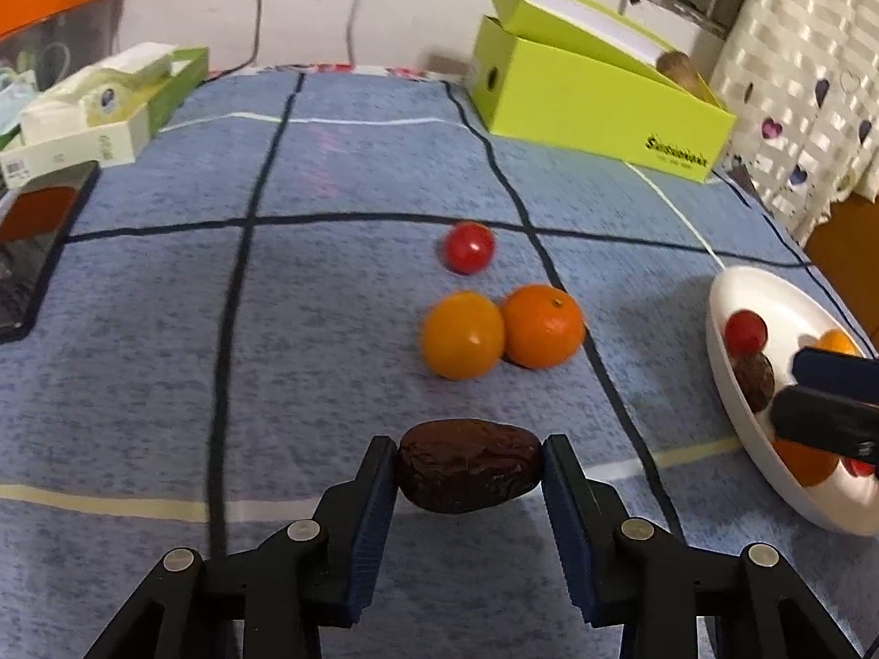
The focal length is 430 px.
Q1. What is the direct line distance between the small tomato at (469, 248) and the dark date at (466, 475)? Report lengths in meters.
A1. 0.128 meters

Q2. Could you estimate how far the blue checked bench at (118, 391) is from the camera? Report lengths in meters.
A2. 0.128 meters

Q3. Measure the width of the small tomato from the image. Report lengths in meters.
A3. 0.026 meters

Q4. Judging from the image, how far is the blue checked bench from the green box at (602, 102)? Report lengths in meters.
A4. 0.414 meters

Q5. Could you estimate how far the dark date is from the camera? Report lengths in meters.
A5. 0.106 meters

